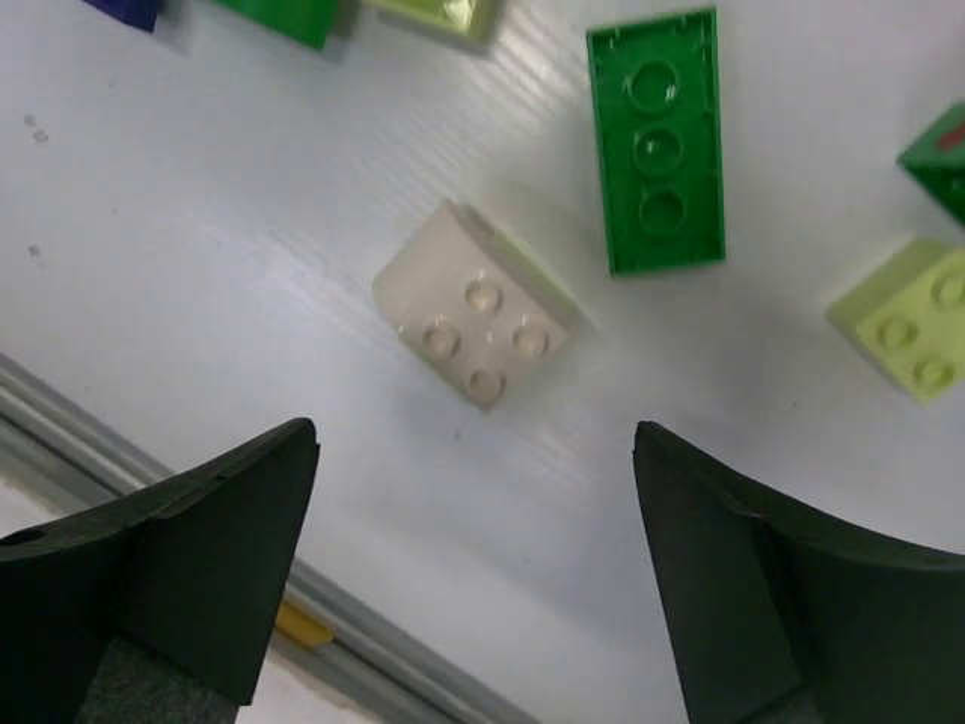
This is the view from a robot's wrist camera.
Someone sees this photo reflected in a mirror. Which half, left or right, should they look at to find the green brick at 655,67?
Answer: Left
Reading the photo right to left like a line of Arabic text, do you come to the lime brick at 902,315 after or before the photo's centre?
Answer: Before
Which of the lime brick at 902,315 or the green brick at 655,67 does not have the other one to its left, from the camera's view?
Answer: The green brick
